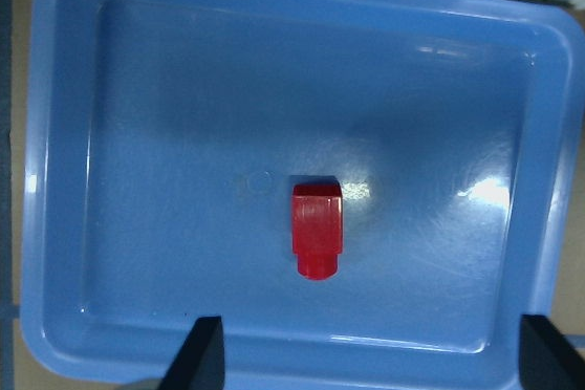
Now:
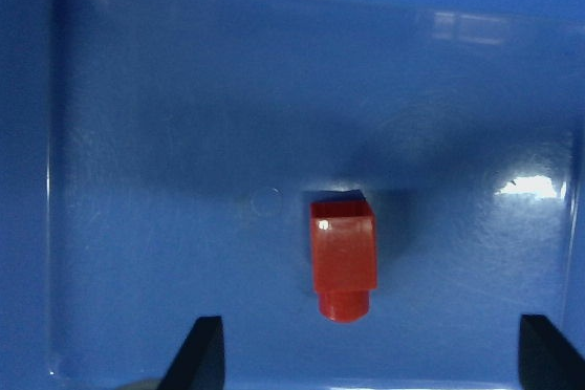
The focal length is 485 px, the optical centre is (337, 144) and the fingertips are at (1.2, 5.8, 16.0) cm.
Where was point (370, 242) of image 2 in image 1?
[338, 216]
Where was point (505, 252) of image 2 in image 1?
[453, 232]
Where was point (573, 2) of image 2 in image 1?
[515, 33]
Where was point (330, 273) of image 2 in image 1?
[306, 238]
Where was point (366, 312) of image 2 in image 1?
[334, 273]
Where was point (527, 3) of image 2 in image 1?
[479, 33]
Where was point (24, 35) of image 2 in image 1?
[77, 38]
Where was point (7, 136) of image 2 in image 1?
[61, 118]
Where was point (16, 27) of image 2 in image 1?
[71, 32]
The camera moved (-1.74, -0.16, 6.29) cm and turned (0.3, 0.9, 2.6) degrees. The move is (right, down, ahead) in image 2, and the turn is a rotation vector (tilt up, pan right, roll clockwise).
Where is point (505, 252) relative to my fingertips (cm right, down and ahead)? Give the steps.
In image 1: (453, 232)
Lens distortion: small
With the camera's turn undone = (453, 232) rotated by (-0.3, -0.9, -2.6) degrees = (449, 229)
Parallax in x = 449 - 505 = -56 px
Pixels from centre = 449 - 337 = 112 px
Depth = (focal length * move right - pixels from centre * move ahead) / parallax = (485 * (-1.74) - 112 * 6.29) / (-56) = (-843.9 - 704.48) / (-56) = -1548.38 / (-56) = 27.6 cm
Right of the camera = (x - centre x) * depth / focal length = (505 - 337) * 27.6 / 485 = 9.6 cm
Down from the camera = (y - centre y) * depth / focal length = (252 - 144) * 27.6 / 485 = 6.1 cm
From the fingertips = (right, down, depth) - fingertips = (9.6, 6.1, 27.6) - (1.2, 5.8, 16.0) = (8.4, 0.3, 11.6) cm
Is that point where the fingertips would close? no
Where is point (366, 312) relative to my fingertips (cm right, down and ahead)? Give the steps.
In image 1: (334, 273)
Lens distortion: small
With the camera's turn undone = (334, 273) rotated by (-0.3, -0.9, -2.6) degrees = (332, 276)
Parallax in y = 276 - 312 = -36 px
Pixels from centre = 276 - 144 = 132 px
Depth = (focal length * move down - pixels from centre * move ahead) / parallax = (485 * (-0.16) - 132 * 6.29) / (-36) = (-77.6 - 830.28) / (-36) = -907.88 / (-36) = 25.2 cm
Right of the camera = (x - centre x) * depth / focal length = (366 - 337) * 25.2 / 485 = 1.5 cm
Down from the camera = (y - centre y) * depth / focal length = (312 - 144) * 25.2 / 485 = 8.7 cm
From the fingertips = (right, down, depth) - fingertips = (1.5, 8.7, 25.2) - (1.2, 5.8, 16.0) = (0.3, 2.9, 9.2) cm
Is that point where the fingertips would close? no
